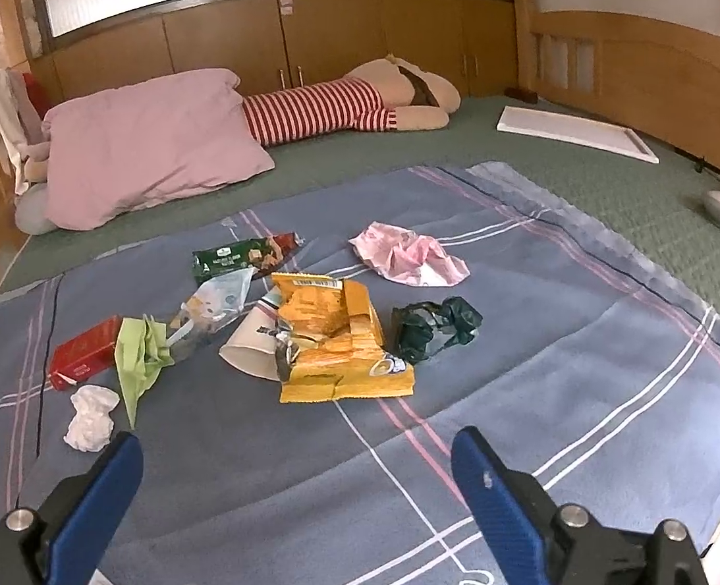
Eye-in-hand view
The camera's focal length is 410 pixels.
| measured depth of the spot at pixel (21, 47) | 74.5 cm |
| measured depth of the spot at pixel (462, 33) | 139.0 cm |
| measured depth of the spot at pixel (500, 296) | 41.7 cm |
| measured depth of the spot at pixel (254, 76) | 119.9 cm |
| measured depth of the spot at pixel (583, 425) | 27.6 cm |
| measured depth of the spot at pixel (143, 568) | 19.1 cm |
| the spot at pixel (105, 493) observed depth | 7.2 cm |
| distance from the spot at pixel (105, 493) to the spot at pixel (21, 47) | 143.4 cm |
